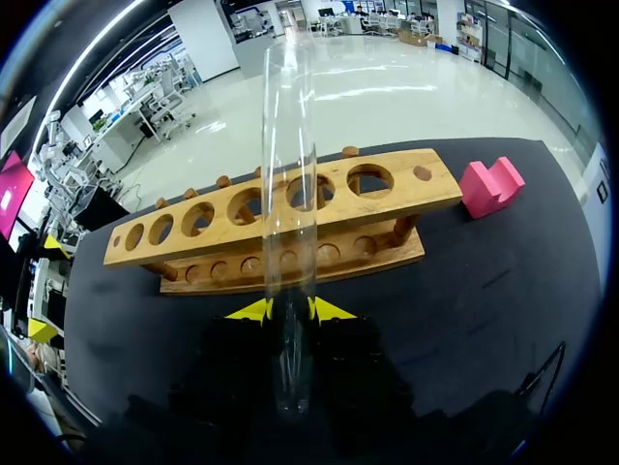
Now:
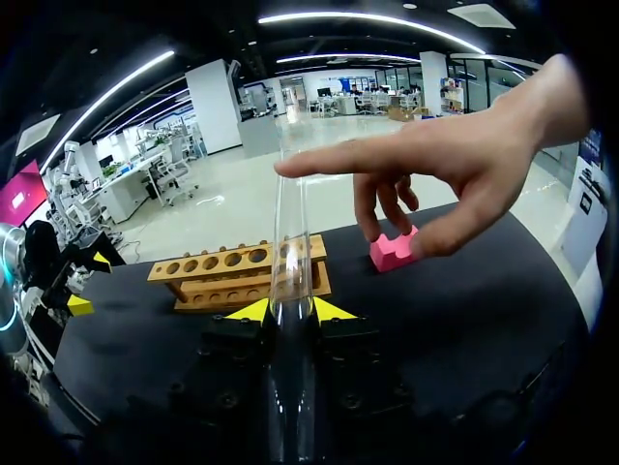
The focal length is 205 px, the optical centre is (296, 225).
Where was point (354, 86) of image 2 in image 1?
[359, 8]
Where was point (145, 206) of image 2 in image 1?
[142, 147]
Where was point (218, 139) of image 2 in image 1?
[212, 65]
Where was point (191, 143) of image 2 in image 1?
[184, 75]
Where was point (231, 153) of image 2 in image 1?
[228, 76]
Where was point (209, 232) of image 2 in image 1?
[211, 159]
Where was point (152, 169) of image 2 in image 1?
[143, 108]
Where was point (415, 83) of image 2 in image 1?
[428, 12]
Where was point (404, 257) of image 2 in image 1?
[501, 199]
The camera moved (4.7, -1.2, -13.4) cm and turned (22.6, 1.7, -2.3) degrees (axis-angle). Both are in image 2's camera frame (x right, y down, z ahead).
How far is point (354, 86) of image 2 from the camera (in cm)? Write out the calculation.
Same point in image 1: (359, 8)
Lens distortion: too large to triangulate
Depth ≈ 543.5 cm
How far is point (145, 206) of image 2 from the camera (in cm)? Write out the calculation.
Same point in image 1: (142, 147)
Lens distortion: too large to triangulate
Depth ≈ 290.4 cm
